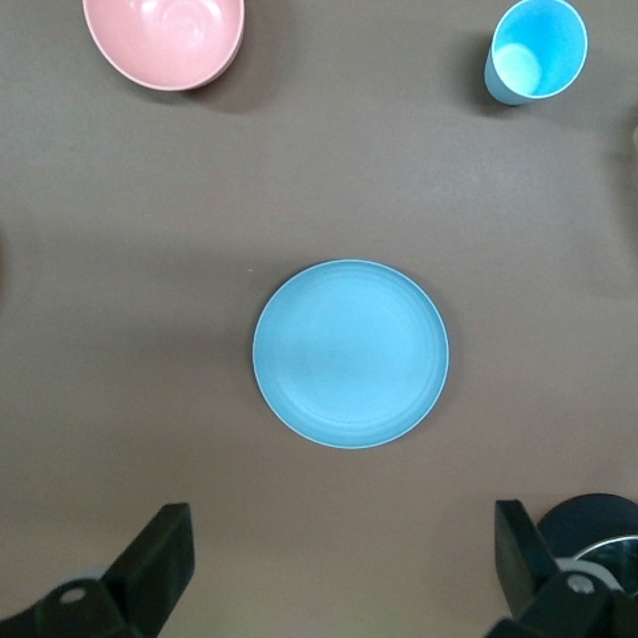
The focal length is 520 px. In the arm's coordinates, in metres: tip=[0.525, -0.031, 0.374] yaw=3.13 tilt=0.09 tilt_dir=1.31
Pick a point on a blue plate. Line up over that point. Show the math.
Blue plate: at (351, 352)
Spot straight below the gripper: (372, 306)
Offset right in the picture ≈ -0.022 m
Offset up in the picture ≈ -0.049 m
Picture right, in the arm's axes = (cos(yaw), sin(yaw)) = (cos(3.13), sin(3.13)) = (-1.000, 0.012)
Picture up, in the arm's axes = (-sin(yaw), cos(yaw)) = (-0.012, -1.000)
Move = offset right × picture right + offset up × picture up = -0.022 × (-1.000, 0.012) + (-0.049) × (-0.012, -1.000) = (0.023, 0.049) m
Goal = tip + move = (0.525, -0.031) + (0.023, 0.049) = (0.548, 0.018) m
Distance to move = √(0.023² + 0.049²) = 0.054 m
Lined up to begin with (within 0.02 m)? 0.054 ≥ 0.02, so no
